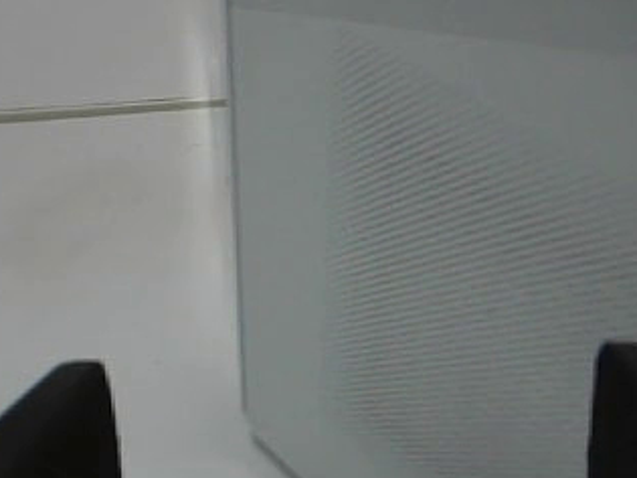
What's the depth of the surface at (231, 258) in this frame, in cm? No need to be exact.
Roughly 50 centimetres from the viewpoint.
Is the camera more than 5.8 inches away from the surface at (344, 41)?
yes
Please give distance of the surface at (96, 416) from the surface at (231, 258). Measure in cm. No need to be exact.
Straight line: 39 centimetres.
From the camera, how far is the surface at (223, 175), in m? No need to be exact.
It's about 0.55 metres away.
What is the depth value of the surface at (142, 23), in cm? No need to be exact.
I'd say 67 centimetres.
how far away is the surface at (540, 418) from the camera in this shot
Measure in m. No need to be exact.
Approximately 0.26 metres.
